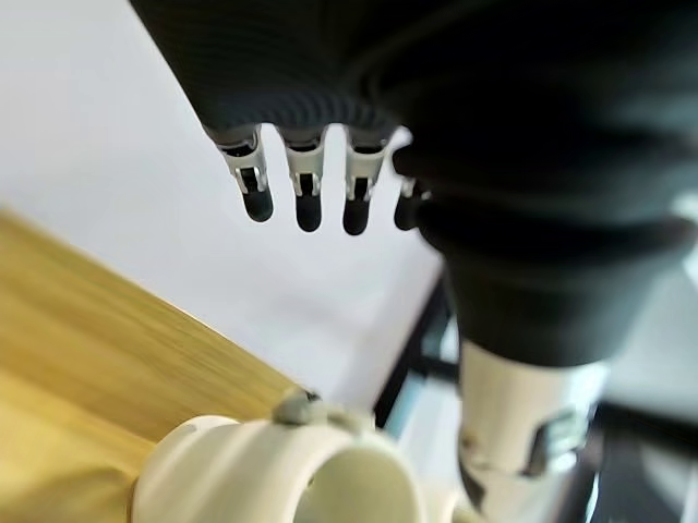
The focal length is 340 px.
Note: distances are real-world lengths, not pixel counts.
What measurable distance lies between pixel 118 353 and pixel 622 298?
15.7cm

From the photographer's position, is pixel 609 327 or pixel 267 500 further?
pixel 267 500

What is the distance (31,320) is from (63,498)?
0.195 ft

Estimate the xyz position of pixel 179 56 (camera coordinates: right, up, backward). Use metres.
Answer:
(-0.034, 0.043, -0.065)

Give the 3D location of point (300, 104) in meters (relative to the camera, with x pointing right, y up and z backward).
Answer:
(-0.012, 0.038, -0.073)

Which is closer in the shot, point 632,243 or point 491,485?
point 632,243

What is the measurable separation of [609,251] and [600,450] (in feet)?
0.750

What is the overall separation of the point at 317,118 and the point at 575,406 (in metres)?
0.089

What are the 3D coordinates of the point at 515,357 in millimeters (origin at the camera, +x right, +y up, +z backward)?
(34, -16, -73)

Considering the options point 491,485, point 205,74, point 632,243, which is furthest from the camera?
point 491,485

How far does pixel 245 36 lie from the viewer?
0.058 m

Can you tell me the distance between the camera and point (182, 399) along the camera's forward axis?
142 millimetres

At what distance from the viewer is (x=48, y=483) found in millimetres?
101

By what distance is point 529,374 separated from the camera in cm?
7.4

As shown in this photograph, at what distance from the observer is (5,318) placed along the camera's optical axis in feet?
0.373

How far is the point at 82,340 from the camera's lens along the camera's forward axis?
0.125 m

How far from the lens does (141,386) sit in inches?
5.26

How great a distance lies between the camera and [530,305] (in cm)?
6.3

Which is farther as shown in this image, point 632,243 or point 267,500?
point 267,500

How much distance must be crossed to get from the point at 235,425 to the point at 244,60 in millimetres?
105

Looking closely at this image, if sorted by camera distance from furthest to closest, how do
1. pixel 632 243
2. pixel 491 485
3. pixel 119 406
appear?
pixel 119 406 > pixel 491 485 > pixel 632 243

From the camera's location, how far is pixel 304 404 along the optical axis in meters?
0.109

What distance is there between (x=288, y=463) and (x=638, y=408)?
23.7 cm
